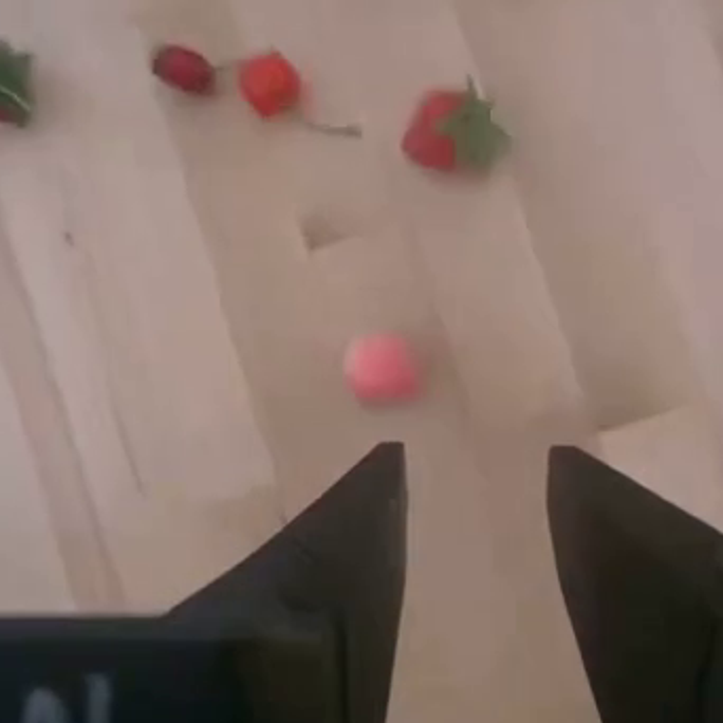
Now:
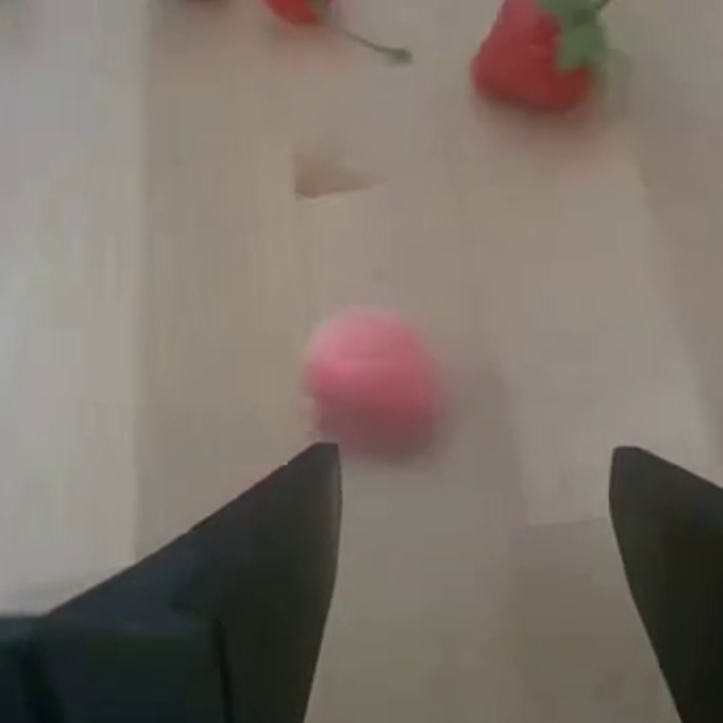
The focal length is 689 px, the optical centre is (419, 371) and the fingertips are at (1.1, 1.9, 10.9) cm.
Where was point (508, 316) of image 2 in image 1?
[455, 314]
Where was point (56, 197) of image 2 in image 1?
[152, 266]
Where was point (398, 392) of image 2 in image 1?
[402, 390]
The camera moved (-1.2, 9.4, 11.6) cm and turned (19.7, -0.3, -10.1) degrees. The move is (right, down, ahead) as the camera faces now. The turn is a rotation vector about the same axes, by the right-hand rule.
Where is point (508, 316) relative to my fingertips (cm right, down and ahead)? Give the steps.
Same point in image 1: (455, 314)
Lens distortion: small
Corrected for the turn = (455, 314) rotated by (-19.7, 0.3, 10.1) degrees = (448, 562)
Disparity in y = 562 - 316 = 246 px
Pixels from centre = 562 - 371 = 191 px
Depth = (focal length × move down - pixels from centre × move ahead) / disparity = (689 × 9.4 - 191 × 11.6) / 246 = (6476.6 - 2215.6) / 246 = 4261 / 246 = 17.3 cm
Right of the camera = (x - centre x) × depth / focal length = (508 - 419) × 17.3 / 689 = 2.2 cm
Down from the camera = (y - centre y) × depth / focal length = (316 - 371) × 17.3 / 689 = -1.4 cm
From the fingertips = (right, down, depth) - fingertips = (2.2, -1.4, 17.3) - (1.1, 1.9, 10.9) = (1.1, -3.3, 6.4) cm
Is that point where the fingertips would close? no
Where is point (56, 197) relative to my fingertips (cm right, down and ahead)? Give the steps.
Same point in image 1: (152, 266)
Lens distortion: small
Corrected for the turn = (152, 266) rotated by (-19.7, 0.3, 10.1) degrees = (159, 459)
Disparity in y = 459 - 197 = 262 px
Pixels from centre = 459 - 371 = 88 px
Depth = (focal length × move down - pixels from centre × move ahead) / disparity = (689 × 9.4 - 88 × 11.6) / 262 = (6476.6 - 1020.8) / 262 = 5455.8 / 262 = 20.8 cm
Right of the camera = (x - centre x) × depth / focal length = (56 - 419) × 20.8 / 689 = -11.0 cm
Down from the camera = (y - centre y) × depth / focal length = (197 - 371) × 20.8 / 689 = -5.3 cm
From the fingertips = (right, down, depth) - fingertips = (-11.0, -5.3, 20.8) - (1.1, 1.9, 10.9) = (-12.1, -7.2, 9.9) cm
Is that point where the fingertips would close? no
